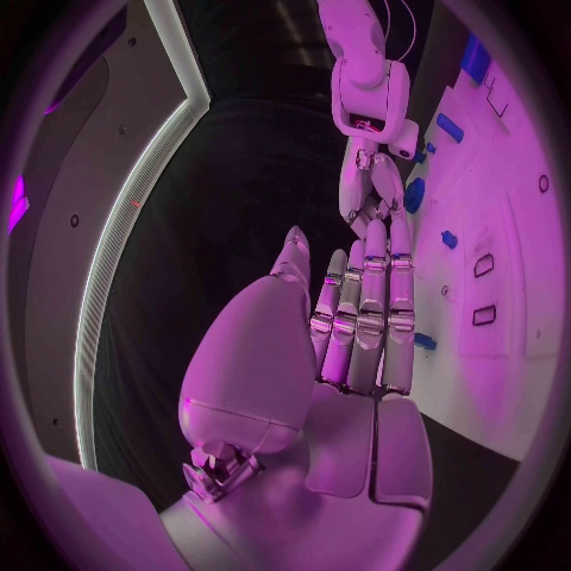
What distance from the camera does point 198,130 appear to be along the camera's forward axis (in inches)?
34.39

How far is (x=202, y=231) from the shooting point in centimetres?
70.6

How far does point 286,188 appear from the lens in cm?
69.5

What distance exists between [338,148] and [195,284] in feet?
2.937

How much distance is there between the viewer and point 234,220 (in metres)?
0.695

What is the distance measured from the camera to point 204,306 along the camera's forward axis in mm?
649

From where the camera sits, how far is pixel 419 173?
10.03 inches

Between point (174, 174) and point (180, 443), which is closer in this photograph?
point (180, 443)

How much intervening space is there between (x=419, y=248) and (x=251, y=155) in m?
0.852

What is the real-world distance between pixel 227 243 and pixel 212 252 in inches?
3.24

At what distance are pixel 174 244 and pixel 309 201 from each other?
706mm

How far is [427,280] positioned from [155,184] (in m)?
1.398

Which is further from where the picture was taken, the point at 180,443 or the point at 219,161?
the point at 219,161

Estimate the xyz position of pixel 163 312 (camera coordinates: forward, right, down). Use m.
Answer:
(0.664, -0.624, 0.103)

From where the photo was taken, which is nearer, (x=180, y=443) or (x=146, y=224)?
(x=180, y=443)

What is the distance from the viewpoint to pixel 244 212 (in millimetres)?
697

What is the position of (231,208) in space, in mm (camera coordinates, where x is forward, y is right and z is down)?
(708, -270, -296)

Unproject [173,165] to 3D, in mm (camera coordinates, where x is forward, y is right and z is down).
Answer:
(828, -795, -668)

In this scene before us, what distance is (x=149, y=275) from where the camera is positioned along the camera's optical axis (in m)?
0.705

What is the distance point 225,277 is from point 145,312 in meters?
0.529

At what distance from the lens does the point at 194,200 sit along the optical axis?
0.745 m
